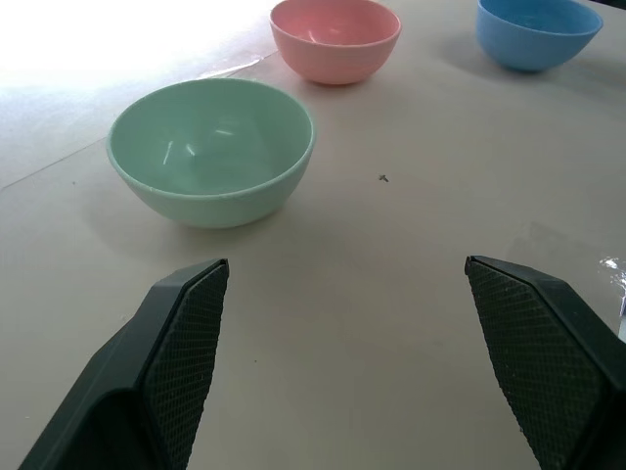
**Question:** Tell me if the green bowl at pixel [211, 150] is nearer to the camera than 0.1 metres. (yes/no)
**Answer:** No.

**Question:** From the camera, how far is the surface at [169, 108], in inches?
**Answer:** 10.8 inches.

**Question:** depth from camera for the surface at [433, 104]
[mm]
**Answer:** 381 millimetres.

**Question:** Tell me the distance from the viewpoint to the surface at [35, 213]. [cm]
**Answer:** 26.1 centimetres.

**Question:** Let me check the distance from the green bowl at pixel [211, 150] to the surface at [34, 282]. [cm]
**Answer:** 14.6 centimetres.

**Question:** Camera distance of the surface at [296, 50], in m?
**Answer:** 0.346 metres.

